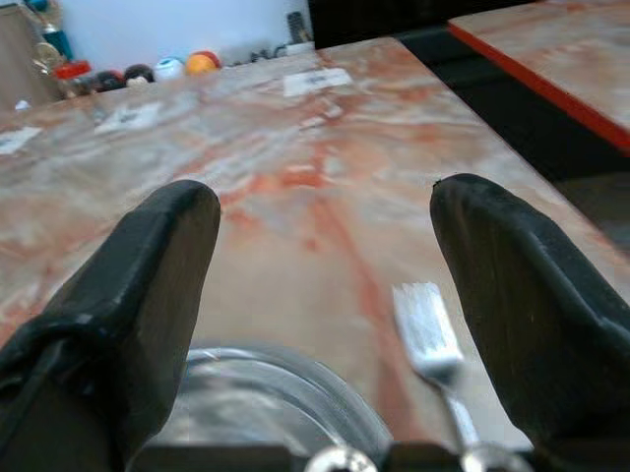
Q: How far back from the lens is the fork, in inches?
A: 8.0
